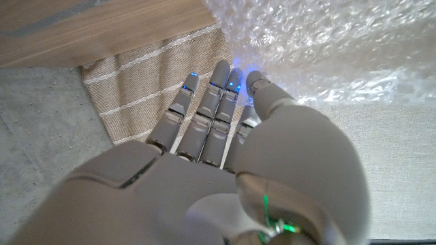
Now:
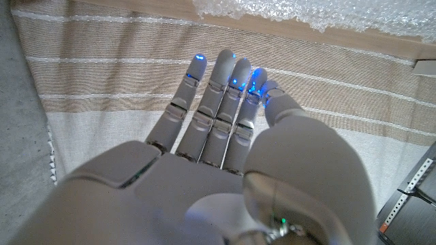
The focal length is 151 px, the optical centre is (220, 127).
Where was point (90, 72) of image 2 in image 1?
[142, 111]
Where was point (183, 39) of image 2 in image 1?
[214, 47]
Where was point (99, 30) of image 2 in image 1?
[141, 70]
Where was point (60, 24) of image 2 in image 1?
[114, 78]
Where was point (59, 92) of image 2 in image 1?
[125, 135]
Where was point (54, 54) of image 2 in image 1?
[115, 104]
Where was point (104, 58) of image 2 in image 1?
[150, 94]
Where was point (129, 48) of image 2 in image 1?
[168, 77]
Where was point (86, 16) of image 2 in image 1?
[129, 63]
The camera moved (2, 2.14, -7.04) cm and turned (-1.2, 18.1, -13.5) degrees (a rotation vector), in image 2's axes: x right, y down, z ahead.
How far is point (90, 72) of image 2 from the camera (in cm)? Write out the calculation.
In image 1: (142, 111)
Lens distortion: small
Without the rotation = (142, 111) rotated by (1.2, -18.1, 13.5) degrees = (76, 74)
Shift in x = 76 - 90 = -14 px
Pixels from centre = 76 - 220 = -144 px
Depth = (focal length · move right - pixels from centre · move ahead) / shift = (151 · 2 - (-144) · (-7.04)) / (-14) = (302 - 1013.76) / (-14) = -711.76 / (-14) = 50.8 cm
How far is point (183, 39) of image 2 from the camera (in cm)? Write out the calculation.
In image 1: (214, 47)
Lens distortion: small, but non-square pixels can throw off triangulation
Estimated depth ≈ 48.7 cm
